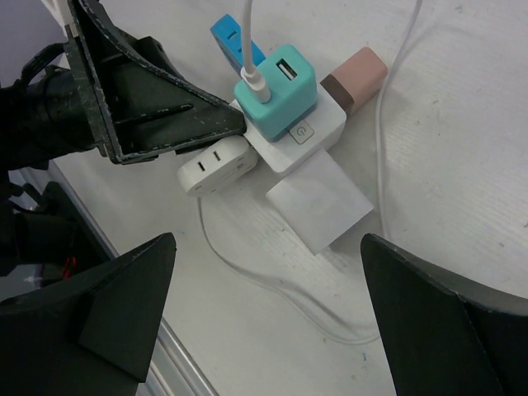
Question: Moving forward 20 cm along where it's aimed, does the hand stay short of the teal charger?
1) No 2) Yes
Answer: 1

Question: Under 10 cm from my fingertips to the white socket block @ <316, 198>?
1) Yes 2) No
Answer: 1

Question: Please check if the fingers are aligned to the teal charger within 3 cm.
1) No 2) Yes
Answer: 1

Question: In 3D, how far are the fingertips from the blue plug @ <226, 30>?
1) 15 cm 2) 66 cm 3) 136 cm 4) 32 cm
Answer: 1

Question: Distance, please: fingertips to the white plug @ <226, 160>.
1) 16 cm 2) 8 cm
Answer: 2

